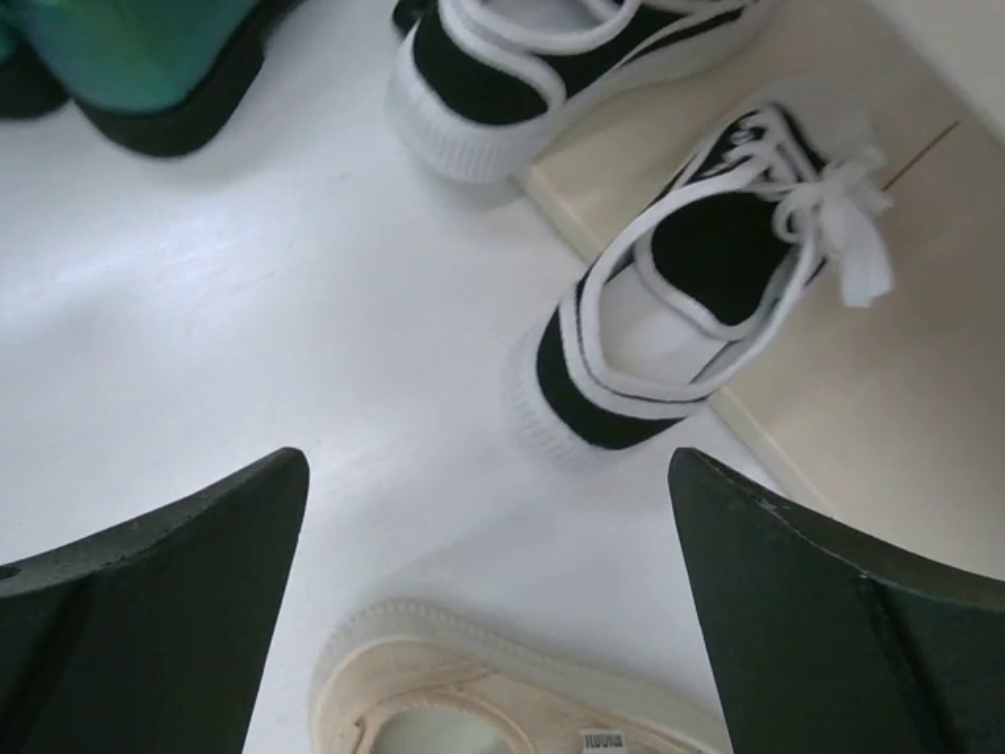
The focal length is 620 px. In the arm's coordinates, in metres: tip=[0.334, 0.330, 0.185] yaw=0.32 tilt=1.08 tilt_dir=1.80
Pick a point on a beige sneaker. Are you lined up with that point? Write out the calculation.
Beige sneaker: at (413, 679)
Going straight down, the gripper lands at: (433, 487)
Gap right in the image ~ -0.011 m
Gap up in the image ~ -0.073 m
Image right, in the arm's axes = (cos(yaw), sin(yaw)) = (cos(0.32), sin(0.32)) = (0.949, 0.315)
Image up, in the arm's axes = (-sin(yaw), cos(yaw)) = (-0.315, 0.949)
Move = gap right * image right + gap up * image up = -0.011 * (0.949, 0.315) + (-0.073) * (-0.315, 0.949) = (0.013, -0.073) m
Goal = tip + move = (0.334, 0.330) + (0.013, -0.073) = (0.347, 0.257) m
Length of the move = sqrt(0.013**2 + (-0.073)**2) = 0.074 m
Lined up (within 0.02 m)? 0.074 >= 0.02, so no
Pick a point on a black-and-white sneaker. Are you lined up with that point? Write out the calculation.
Black-and-white sneaker: at (493, 74)
Going straight down, the gripper lands at: (433, 487)
Gap right in the image ~ 0.013 m
Gap up in the image ~ 0.163 m
Image right, in the arm's axes = (cos(yaw), sin(yaw)) = (cos(0.32), sin(0.32)) = (0.949, 0.315)
Image up, in the arm's axes = (-sin(yaw), cos(yaw)) = (-0.315, 0.949)
Move = gap right * image right + gap up * image up = 0.013 * (0.949, 0.315) + 0.163 * (-0.315, 0.949) = (-0.039, 0.159) m
Goal = tip + move = (0.334, 0.330) + (-0.039, 0.159) = (0.295, 0.489) m
Length of the move = sqrt((-0.039)**2 + 0.159**2) = 0.164 m
Lined up (within 0.02 m)? 0.164 >= 0.02, so no
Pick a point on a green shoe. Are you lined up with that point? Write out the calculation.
Green shoe: at (29, 90)
Going straight down, the gripper lands at: (433, 487)
Gap right in the image ~ -0.204 m
Gap up in the image ~ 0.190 m
Image right, in the arm's axes = (cos(yaw), sin(yaw)) = (cos(0.32), sin(0.32)) = (0.949, 0.315)
Image up, in the arm's axes = (-sin(yaw), cos(yaw)) = (-0.315, 0.949)
Move = gap right * image right + gap up * image up = -0.204 * (0.949, 0.315) + 0.190 * (-0.315, 0.949) = (-0.253, 0.116) m
Goal = tip + move = (0.334, 0.330) + (-0.253, 0.116) = (0.081, 0.446) m
Length of the move = sqrt((-0.253)**2 + 0.116**2) = 0.278 m
Lined up (within 0.02 m)? 0.278 >= 0.02, so no
